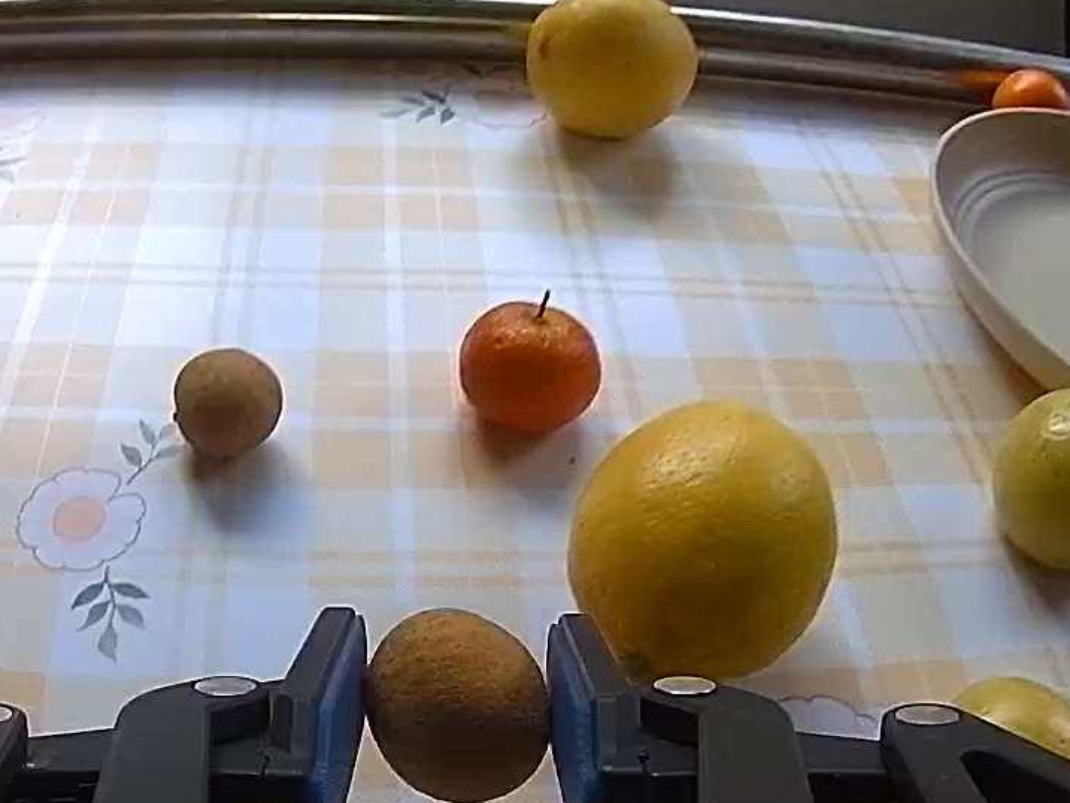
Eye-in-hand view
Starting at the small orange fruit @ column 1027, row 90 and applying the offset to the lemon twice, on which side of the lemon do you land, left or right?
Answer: left
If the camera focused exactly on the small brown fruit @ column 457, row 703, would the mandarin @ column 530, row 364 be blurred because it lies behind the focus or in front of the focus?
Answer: behind the focus
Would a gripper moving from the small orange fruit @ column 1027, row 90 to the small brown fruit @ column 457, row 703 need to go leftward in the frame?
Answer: yes
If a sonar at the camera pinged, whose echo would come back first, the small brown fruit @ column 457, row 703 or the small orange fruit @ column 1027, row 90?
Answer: the small brown fruit
